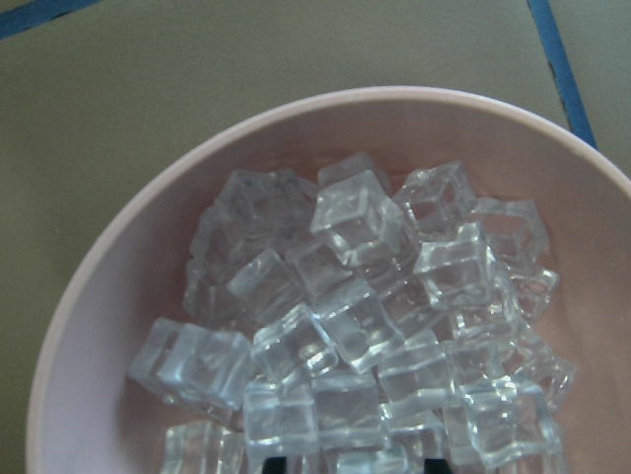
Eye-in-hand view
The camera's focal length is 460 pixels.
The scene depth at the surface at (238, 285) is 165 mm.
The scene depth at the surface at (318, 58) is 215 mm.
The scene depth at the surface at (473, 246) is 165 mm.
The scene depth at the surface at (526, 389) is 150 mm.
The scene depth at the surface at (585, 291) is 172 mm.
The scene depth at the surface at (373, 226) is 155 mm.
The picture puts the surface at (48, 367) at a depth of 118 mm.
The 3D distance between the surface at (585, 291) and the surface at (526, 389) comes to 49 mm.
